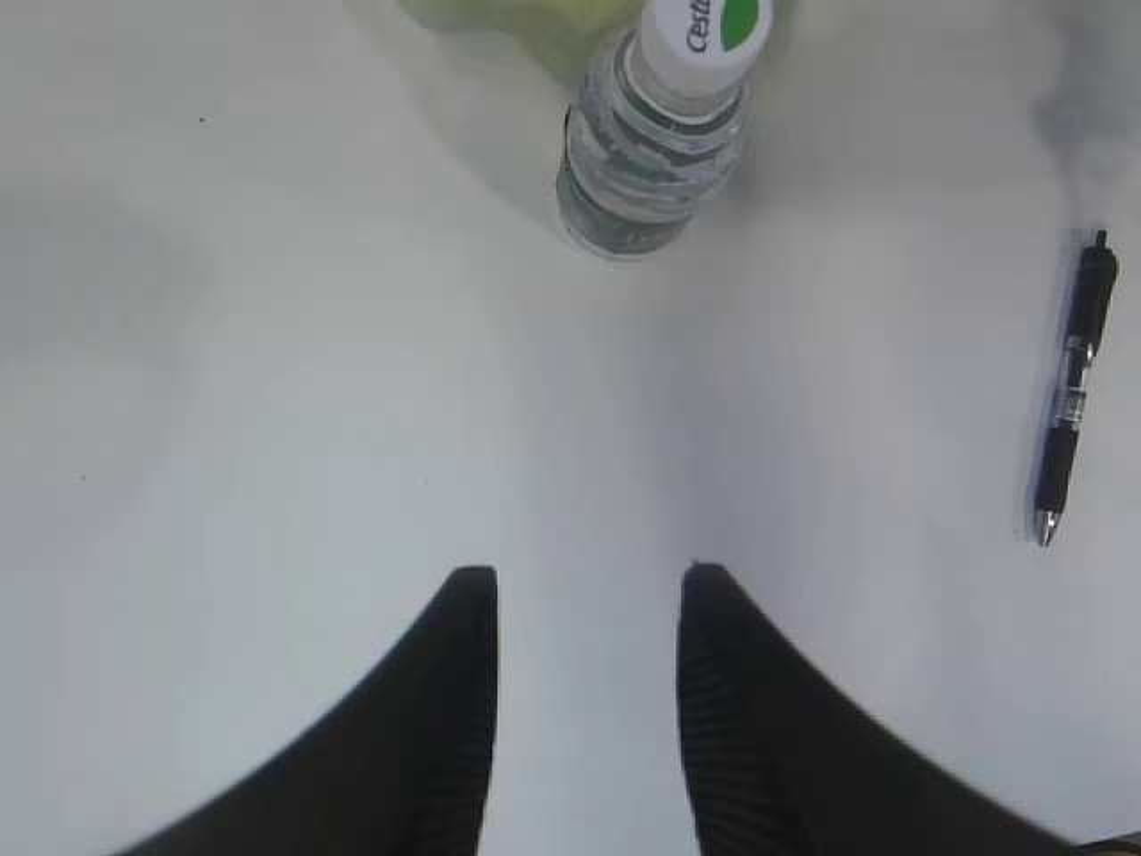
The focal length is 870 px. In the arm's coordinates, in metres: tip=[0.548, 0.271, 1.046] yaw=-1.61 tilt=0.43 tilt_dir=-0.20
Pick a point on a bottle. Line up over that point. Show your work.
Bottle: pixel (660, 116)
Where the gripper would land: (536, 510)
Error right in the picture ~ 0.032 m
Error up in the picture ~ 0.124 m
Picture right, in the arm's axes = (cos(yaw), sin(yaw)) = (cos(-1.61), sin(-1.61)) = (-0.039, -0.999)
Picture up, in the arm's axes = (-sin(yaw), cos(yaw)) = (0.999, -0.039)
Move = error right * picture right + error up * picture up = 0.032 * (-0.039, -0.999) + 0.124 * (0.999, -0.039) = (0.123, -0.037) m
Goal = tip + move = (0.548, 0.271) + (0.123, -0.037) = (0.671, 0.234) m
Distance to move = sqrt(0.123**2 + (-0.037)**2) = 0.128 m
Lined up before moving (within 0.02 m)? 0.128 >= 0.02, so no
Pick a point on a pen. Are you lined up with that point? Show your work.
Pen: pixel (1099, 263)
Where the gripper would land: (536, 510)
Error right in the picture ~ 0.257 m
Error up in the picture ~ 0.113 m
Picture right, in the arm's axes = (cos(yaw), sin(yaw)) = (cos(-1.61), sin(-1.61)) = (-0.039, -0.999)
Picture up, in the arm's axes = (-sin(yaw), cos(yaw)) = (0.999, -0.039)
Move = error right * picture right + error up * picture up = 0.257 * (-0.039, -0.999) + 0.113 * (0.999, -0.039) = (0.103, -0.261) m
Goal = tip + move = (0.548, 0.271) + (0.103, -0.261) = (0.651, 0.010) m
Distance to move = sqrt(0.103**2 + (-0.261)**2) = 0.281 m
Lined up (within 0.02 m)? 0.281 >= 0.02, so no
